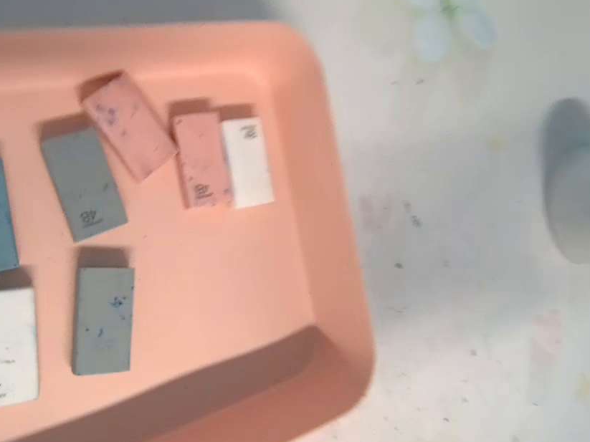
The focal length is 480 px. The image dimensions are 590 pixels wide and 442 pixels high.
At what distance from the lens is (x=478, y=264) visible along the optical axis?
0.373m

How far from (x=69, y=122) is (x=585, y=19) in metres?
0.471

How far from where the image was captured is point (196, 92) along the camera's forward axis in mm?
251

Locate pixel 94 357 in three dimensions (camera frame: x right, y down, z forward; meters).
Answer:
(-0.089, 0.056, 0.208)

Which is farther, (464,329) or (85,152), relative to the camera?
(464,329)

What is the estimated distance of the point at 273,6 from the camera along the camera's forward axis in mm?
283

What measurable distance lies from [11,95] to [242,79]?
0.390 ft

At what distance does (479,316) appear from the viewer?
0.371 metres

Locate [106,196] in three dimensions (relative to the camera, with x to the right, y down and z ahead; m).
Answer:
(-0.089, -0.010, 0.217)

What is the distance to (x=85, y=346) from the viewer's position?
205 millimetres

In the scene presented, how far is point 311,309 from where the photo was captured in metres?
0.287

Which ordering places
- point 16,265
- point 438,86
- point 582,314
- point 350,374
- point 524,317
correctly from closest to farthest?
point 16,265 < point 350,374 < point 438,86 < point 524,317 < point 582,314

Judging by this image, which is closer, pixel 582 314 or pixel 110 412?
pixel 110 412

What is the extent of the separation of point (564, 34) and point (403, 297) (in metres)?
0.289

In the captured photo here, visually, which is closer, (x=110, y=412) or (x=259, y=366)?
(x=110, y=412)

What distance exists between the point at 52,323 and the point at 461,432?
11.17 inches

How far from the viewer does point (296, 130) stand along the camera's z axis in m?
0.269

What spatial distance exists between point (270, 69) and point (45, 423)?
0.653 ft

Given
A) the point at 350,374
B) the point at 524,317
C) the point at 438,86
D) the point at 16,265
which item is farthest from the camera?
the point at 524,317

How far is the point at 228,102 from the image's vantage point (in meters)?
0.262

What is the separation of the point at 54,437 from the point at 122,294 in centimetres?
6.4

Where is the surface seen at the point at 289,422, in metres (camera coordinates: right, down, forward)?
(-0.004, 0.093, 0.244)

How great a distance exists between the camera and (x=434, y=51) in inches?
14.09
